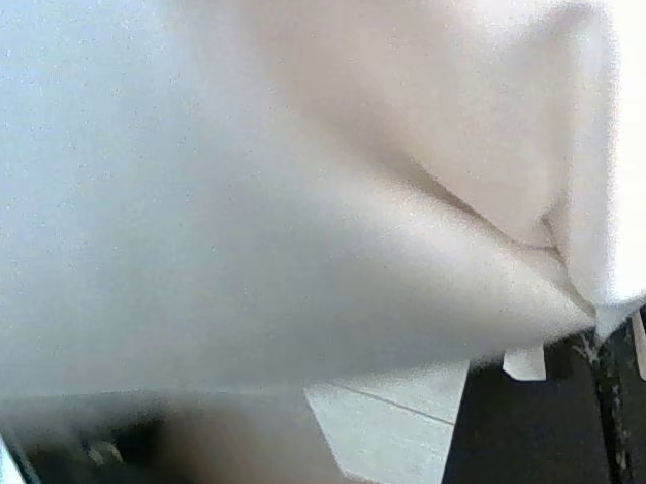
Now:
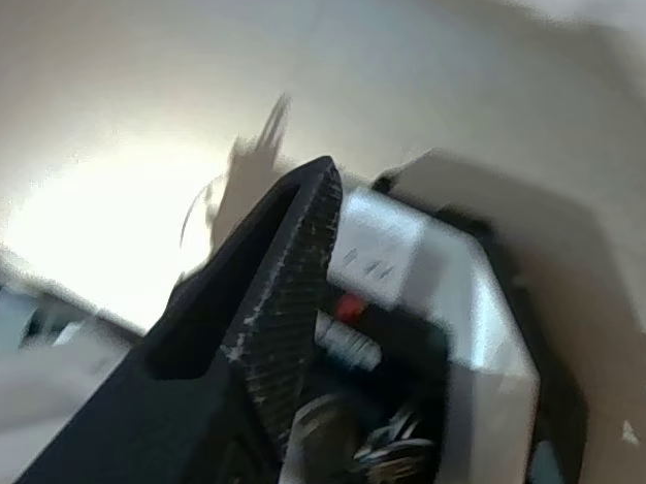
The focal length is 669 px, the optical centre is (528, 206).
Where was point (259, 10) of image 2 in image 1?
out of view
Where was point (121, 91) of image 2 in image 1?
out of view
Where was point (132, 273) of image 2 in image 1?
out of view
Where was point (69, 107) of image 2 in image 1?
out of view
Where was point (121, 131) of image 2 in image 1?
out of view
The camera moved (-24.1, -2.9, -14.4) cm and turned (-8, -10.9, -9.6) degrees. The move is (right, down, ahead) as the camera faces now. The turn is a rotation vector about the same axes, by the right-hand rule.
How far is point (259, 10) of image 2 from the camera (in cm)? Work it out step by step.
Match in image 1: out of view, so can't triangulate
Depth ~ 115.7 cm
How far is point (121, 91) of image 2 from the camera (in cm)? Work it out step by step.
Match in image 1: out of view, so can't triangulate
Depth ~ 129.5 cm
